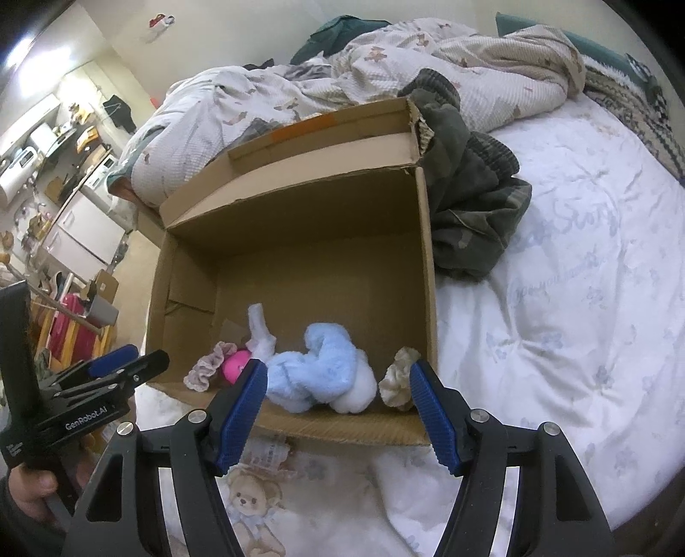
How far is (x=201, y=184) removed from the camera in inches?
12.25

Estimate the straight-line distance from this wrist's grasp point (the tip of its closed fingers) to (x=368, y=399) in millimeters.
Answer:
81

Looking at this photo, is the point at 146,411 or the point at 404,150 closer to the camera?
the point at 404,150

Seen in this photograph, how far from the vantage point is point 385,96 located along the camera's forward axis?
0.32 metres

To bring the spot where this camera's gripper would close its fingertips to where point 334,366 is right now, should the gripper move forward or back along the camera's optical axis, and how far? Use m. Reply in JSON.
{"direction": "forward", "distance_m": 0.066}

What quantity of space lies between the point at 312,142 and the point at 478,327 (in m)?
0.32

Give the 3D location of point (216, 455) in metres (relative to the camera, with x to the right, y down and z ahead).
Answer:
(-0.037, 0.047, 0.061)

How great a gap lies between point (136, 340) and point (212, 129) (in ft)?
4.34

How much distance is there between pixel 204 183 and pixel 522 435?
1.362ft

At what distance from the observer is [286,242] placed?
0.30 meters

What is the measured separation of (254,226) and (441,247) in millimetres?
190

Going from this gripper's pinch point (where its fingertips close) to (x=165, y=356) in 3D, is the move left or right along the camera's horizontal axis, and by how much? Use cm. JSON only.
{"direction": "left", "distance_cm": 14.2}

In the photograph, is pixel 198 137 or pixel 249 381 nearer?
pixel 249 381

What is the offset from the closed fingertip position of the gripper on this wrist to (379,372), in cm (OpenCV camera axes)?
(3.5, 3.4, 10.7)

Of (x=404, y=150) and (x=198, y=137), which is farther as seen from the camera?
(x=198, y=137)

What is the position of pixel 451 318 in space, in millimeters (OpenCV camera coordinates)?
(109, 21, 245)

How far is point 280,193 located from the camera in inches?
8.04

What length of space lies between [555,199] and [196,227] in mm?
452

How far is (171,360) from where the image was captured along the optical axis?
255mm

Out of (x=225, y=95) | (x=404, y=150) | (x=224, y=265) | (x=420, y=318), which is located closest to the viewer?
(x=404, y=150)

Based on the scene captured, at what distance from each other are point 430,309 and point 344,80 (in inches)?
20.79

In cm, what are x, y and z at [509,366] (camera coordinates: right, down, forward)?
(15.5, 6.4, 20.0)

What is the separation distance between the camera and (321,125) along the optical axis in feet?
1.00

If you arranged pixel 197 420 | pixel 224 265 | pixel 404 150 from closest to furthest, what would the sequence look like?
pixel 197 420
pixel 404 150
pixel 224 265

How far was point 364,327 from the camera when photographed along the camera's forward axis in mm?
255

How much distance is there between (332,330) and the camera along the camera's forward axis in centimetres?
22.0

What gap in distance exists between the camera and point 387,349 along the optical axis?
0.24m
